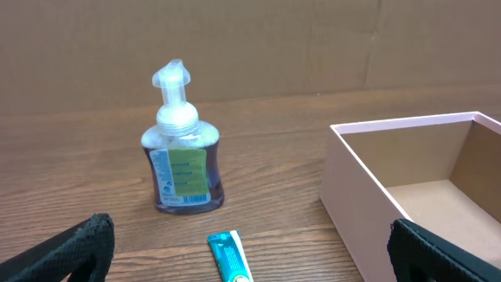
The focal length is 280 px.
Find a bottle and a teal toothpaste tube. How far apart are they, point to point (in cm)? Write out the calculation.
Bottle: pixel (180, 140), depth ~ 27.9 cm
Teal toothpaste tube: pixel (224, 241), depth ~ 28.5 cm
Difference across the image ~ 11.2 cm
Depth difference = 28.5 - 27.9 = 0.6 cm
Distance = sqrt(difference across the image**2 + depth difference**2) = sqrt(11.2**2 + 0.6**2) = 11.2 cm
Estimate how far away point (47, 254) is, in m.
0.07
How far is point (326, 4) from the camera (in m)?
0.56
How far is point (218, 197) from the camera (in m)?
0.33
